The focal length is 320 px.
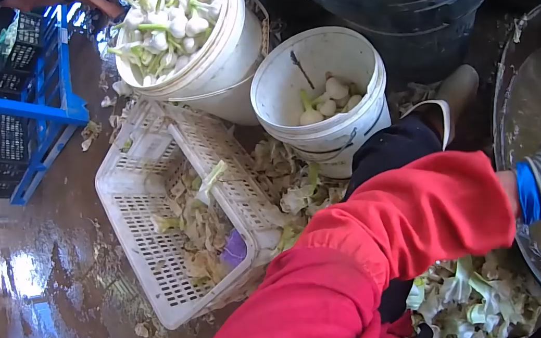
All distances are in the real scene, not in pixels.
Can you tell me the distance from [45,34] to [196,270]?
2354mm

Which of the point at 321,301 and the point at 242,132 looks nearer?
the point at 321,301

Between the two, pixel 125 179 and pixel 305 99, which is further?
pixel 125 179

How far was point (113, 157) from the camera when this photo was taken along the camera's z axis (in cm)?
87.1

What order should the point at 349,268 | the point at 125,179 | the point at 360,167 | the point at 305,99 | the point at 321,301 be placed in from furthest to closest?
the point at 125,179 > the point at 305,99 > the point at 360,167 > the point at 349,268 > the point at 321,301

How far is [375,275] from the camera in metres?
0.256

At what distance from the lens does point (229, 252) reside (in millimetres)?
747

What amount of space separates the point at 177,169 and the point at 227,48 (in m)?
0.625

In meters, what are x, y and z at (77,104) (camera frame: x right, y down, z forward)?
(-1.027, -0.372, 1.485)

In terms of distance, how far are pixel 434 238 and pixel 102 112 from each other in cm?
157.2

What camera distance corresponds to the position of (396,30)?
1.580 feet

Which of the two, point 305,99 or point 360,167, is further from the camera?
point 305,99

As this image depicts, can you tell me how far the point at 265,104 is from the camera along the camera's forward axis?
67.9 cm

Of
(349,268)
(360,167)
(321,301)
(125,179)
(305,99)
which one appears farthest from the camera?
(125,179)

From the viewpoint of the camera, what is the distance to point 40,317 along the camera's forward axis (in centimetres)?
192.9

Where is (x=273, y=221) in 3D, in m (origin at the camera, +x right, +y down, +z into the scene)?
(0.009, 0.119, 0.732)

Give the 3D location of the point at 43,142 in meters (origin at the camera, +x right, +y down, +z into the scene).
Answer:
(-1.367, -0.189, 1.601)

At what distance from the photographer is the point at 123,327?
1246 millimetres

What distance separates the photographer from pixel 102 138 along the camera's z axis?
143.7cm

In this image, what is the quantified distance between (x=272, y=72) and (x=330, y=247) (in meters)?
0.514

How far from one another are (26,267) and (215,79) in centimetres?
272.0

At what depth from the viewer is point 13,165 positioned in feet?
5.453

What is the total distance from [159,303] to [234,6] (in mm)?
722
